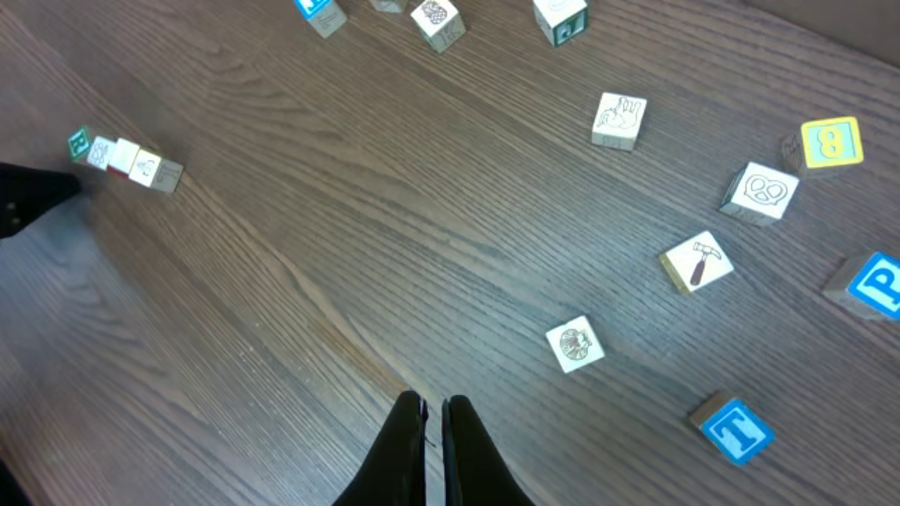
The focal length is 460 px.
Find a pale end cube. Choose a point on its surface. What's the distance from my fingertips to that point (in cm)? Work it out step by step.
Where the fingertips would meet: at (445, 418), depth: about 9.5 cm
Pale end cube: at (620, 111), depth: about 31.5 cm
Ahead = object depth - fingertip depth = 31.5 - 9.5 = 22.0 cm
Right of the fingertips: about 12.1 cm
Down from the fingertips: about -13.1 cm
Straight-line distance = sqrt(ahead^2 + right^2 + down^2) = sqrt(22.0^2 + 12.1^2 + (-13.1)^2) = 28.3 cm
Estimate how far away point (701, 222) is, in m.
0.319
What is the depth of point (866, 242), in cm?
28.9
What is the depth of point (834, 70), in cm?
30.8
